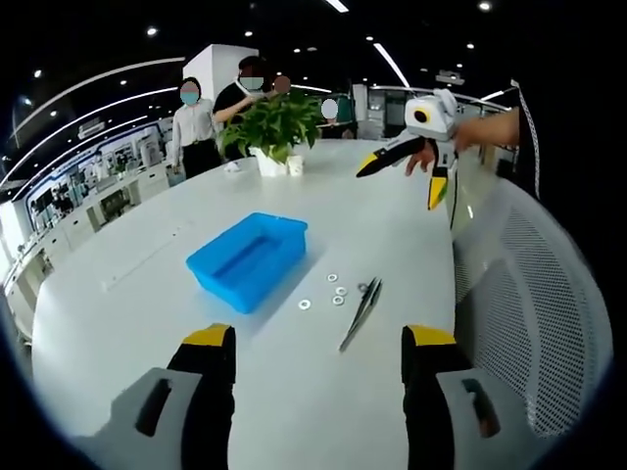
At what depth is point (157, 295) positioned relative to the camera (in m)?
0.26

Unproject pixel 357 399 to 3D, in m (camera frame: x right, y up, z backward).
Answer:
(0.036, -0.154, -0.147)

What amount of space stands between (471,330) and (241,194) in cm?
66.6

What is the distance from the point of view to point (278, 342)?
0.684 ft

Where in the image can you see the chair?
[529, 295]

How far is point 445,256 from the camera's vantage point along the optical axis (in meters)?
0.31

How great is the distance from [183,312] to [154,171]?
2.83m

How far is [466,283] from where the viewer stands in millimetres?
265

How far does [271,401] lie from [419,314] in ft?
0.64

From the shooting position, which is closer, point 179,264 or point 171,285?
point 171,285

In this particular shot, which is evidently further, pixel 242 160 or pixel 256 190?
pixel 242 160

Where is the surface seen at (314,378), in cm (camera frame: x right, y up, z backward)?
(-0.3, -14.1, -17.0)

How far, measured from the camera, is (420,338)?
0.09 m

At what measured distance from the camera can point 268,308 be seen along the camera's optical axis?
0.25 m

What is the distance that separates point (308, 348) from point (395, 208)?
0.38 m

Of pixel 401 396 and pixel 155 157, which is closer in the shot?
pixel 401 396

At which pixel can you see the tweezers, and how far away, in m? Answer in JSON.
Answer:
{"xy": [361, 313], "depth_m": 0.236}

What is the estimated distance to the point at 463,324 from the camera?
215mm

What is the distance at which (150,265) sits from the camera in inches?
12.94
